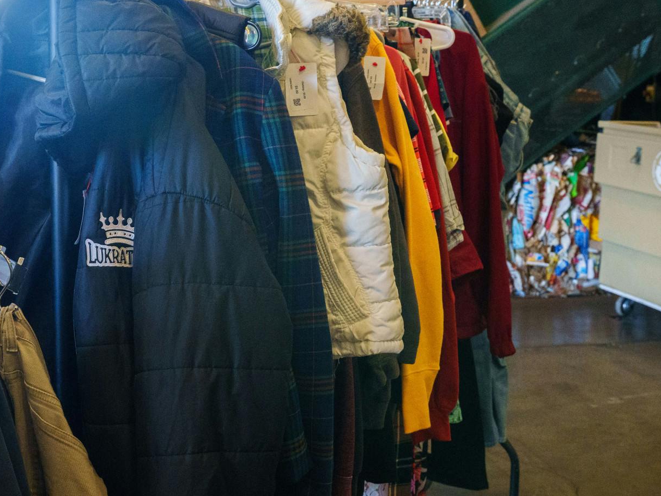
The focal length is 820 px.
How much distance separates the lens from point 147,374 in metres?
1.05

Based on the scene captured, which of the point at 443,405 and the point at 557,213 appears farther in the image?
the point at 557,213

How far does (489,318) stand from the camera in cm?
201

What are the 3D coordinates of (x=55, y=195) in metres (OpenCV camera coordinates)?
(-0.41, -0.08, 1.19)

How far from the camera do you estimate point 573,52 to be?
14.0ft

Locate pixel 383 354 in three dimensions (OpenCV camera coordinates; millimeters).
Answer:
(90, 184, 1438)

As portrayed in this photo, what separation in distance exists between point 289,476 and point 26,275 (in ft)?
1.77

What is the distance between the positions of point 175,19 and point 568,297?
14.5 feet

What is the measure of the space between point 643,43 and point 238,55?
3685 millimetres

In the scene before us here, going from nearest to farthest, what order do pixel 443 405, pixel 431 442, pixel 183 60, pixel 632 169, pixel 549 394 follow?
pixel 183 60
pixel 443 405
pixel 431 442
pixel 549 394
pixel 632 169

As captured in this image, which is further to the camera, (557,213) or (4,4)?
(557,213)

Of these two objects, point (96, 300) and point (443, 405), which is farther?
point (443, 405)

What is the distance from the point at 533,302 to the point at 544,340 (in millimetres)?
710

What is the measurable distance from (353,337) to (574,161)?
158 inches

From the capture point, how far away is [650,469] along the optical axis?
3.10 metres

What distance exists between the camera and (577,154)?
510 centimetres

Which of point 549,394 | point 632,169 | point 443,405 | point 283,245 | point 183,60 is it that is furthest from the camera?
point 632,169

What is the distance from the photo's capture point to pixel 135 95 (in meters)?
1.01

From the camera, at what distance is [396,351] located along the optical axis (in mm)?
1406

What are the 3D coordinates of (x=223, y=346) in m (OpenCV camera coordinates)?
(-0.14, 0.13, 1.06)

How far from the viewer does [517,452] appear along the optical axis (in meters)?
3.18

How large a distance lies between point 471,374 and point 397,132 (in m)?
0.79

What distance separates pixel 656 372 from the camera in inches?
158
